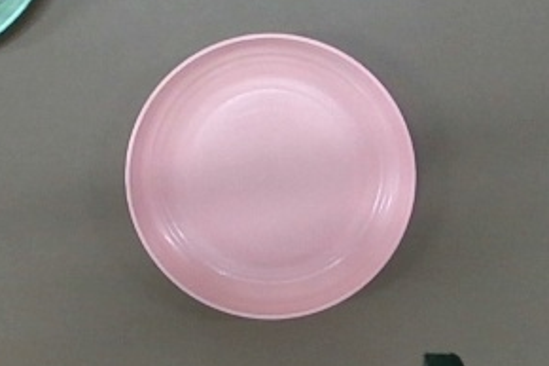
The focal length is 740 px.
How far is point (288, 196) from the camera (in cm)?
52.1
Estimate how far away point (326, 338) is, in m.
0.533
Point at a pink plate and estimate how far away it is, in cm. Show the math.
Pixel: (271, 160)
Opposite edges: (125, 176), (415, 176)
Size in the image = 415 − 125 = 290 px
Physical size ≈ 19.8 cm
Depth = focal length × physical size / size in the image = 740 × 19.8 / 290 = 50.5 cm
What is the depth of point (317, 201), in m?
0.520
